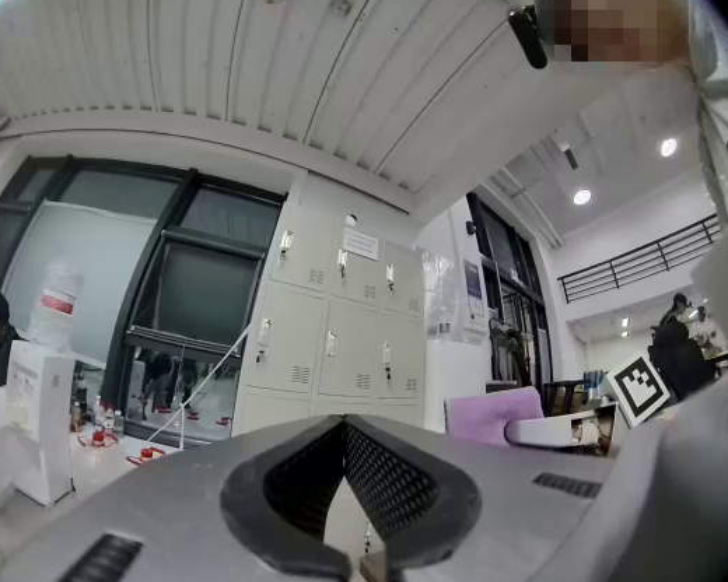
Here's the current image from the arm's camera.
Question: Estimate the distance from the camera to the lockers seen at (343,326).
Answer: 0.97 m

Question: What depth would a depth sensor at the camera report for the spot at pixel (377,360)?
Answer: 1.00 m

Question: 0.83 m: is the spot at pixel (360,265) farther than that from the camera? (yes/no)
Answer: yes

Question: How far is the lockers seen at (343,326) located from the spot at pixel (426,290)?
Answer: 0.64 m

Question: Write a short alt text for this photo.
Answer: Gripper facing pale lockers in a white room

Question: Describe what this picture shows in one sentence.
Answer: A wide-angle view past a gripper's dark jaws shows a white-walled indoor space with pale metal lockers, dark-framed windows, a water dispenser on the left, and a purple object and a black-and-white square marker on the right.

